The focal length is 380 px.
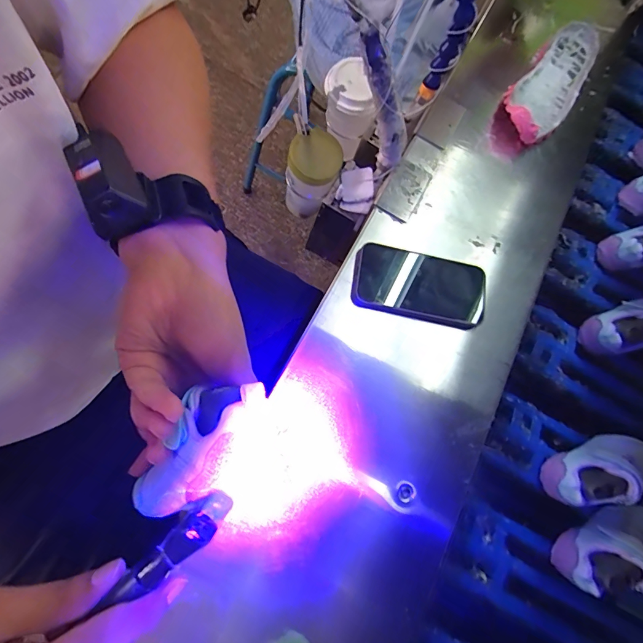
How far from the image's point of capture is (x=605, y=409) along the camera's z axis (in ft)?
1.718

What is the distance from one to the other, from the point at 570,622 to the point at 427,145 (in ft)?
2.046

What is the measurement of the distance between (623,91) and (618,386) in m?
0.559

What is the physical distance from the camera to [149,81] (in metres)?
0.315

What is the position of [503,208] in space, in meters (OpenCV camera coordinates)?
(0.254, -0.157, 0.528)

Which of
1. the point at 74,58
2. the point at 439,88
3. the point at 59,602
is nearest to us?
the point at 59,602

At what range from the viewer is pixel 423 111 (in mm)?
572

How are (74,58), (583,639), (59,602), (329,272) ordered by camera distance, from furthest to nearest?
1. (329,272)
2. (583,639)
3. (74,58)
4. (59,602)

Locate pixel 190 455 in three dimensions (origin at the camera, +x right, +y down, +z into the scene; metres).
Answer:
(-0.075, 0.077, 0.217)

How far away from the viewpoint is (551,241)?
0.544 meters

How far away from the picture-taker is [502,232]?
1.680 feet

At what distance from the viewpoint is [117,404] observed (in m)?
0.489

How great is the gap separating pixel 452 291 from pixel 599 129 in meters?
0.467

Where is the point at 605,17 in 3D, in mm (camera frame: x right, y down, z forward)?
(519, -556, 694)

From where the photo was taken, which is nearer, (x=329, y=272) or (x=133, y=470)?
(x=133, y=470)

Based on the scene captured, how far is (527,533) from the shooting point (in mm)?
461

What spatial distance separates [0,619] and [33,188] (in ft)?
0.766

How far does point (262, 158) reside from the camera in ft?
4.579

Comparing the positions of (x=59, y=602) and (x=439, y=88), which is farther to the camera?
(x=439, y=88)

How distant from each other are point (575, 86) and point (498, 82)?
19.1 centimetres

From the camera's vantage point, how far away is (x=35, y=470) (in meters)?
0.423

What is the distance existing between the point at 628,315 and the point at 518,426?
0.222 metres

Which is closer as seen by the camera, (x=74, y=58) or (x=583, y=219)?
(x=74, y=58)
